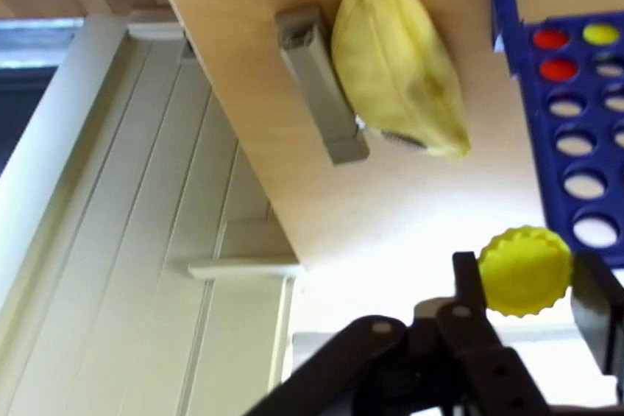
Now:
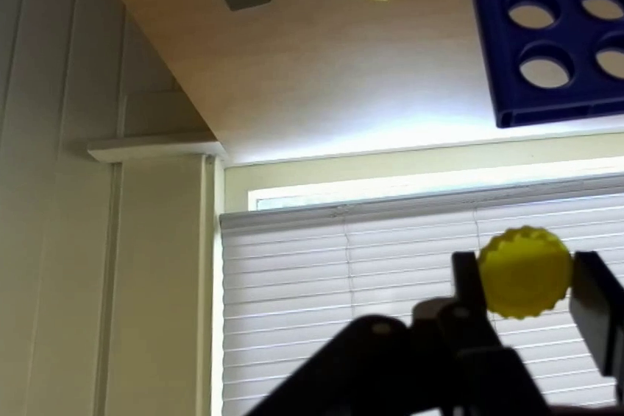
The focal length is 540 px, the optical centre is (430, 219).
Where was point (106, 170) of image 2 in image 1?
[200, 285]
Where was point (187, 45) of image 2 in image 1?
[290, 187]
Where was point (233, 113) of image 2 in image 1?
[318, 241]
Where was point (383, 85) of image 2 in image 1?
[452, 224]
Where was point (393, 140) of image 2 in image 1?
hidden
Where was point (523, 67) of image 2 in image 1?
[577, 228]
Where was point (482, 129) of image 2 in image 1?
hidden
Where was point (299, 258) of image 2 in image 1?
hidden
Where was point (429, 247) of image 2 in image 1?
hidden
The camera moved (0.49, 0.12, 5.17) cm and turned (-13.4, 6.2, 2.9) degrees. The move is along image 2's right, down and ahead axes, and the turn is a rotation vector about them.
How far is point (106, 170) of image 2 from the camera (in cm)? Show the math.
Match in image 1: (200, 285)
Lens distortion: small
Corrected for the turn = (200, 285) rotated by (13.4, -6.2, -2.9) degrees = (129, 172)
Parallax in x = 129 - 106 = 23 px
Pixels from centre = 129 - 430 = -301 px
Depth = (focal length * move right - pixels from centre * move ahead) / parallax = (540 * 0.49 - (-301) * 5.17) / 23 = (264.6 - (-1556.17)) / 23 = 1820.77 / 23 = 79.2 cm
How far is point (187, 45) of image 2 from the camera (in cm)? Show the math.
Match in image 1: (290, 187)
Lens distortion: small
Corrected for the turn = (290, 187) rotated by (13.4, -6.2, -2.9) degrees = (213, 62)
Parallax in x = 213 - 187 = 26 px
Pixels from centre = 213 - 430 = -217 px
Depth = (focal length * move right - pixels from centre * move ahead) / parallax = (540 * 0.49 - (-217) * 5.17) / 26 = (264.6 - (-1121.89)) / 26 = 1386.49 / 26 = 53.3 cm
